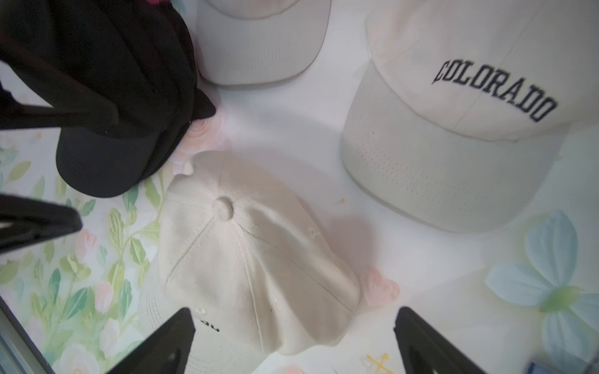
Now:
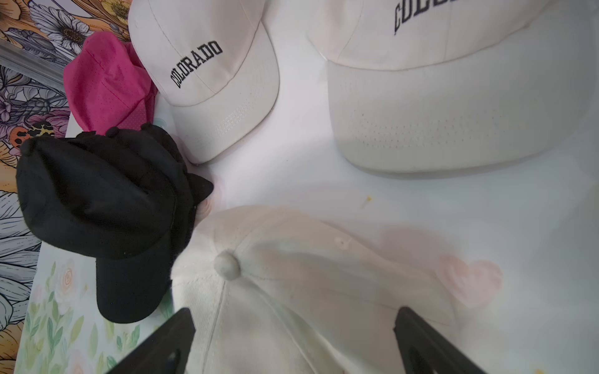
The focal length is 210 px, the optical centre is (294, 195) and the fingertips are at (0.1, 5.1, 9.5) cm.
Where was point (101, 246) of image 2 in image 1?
[83, 113]
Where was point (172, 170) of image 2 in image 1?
[184, 78]
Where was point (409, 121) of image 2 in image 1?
[402, 161]
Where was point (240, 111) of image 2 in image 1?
[271, 56]
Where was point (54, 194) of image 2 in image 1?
[47, 34]
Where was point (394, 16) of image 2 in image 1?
[440, 68]
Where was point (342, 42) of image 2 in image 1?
[391, 54]
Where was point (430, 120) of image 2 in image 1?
[417, 170]
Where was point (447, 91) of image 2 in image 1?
[440, 155]
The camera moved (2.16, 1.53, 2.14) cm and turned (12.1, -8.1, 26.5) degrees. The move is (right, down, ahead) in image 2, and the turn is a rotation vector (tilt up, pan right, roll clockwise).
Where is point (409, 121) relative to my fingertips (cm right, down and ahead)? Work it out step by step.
Same point in image 1: (402, 161)
Lens distortion: small, but non-square pixels can throw off triangulation
Depth ~ 16.7 cm
Right of the camera ~ 9.2 cm
Down from the camera ~ -5.5 cm
Offset = (right, down, depth) - fingertips = (9.2, -5.5, 16.7) - (0.1, 5.1, 9.5) = (9.1, -10.6, 7.2) cm
Between the fingers? no
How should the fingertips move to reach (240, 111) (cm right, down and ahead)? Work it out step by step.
Same point in image 1: (271, 56)
Lens distortion: small, but non-square pixels can throw off triangulation
Depth ~ 25.9 cm
Right of the camera ~ -6.6 cm
Down from the camera ~ -9.7 cm
Offset = (right, down, depth) - fingertips = (-6.6, -9.7, 25.9) - (0.1, 5.1, 9.5) = (-6.7, -14.8, 16.4) cm
Between the fingers? no
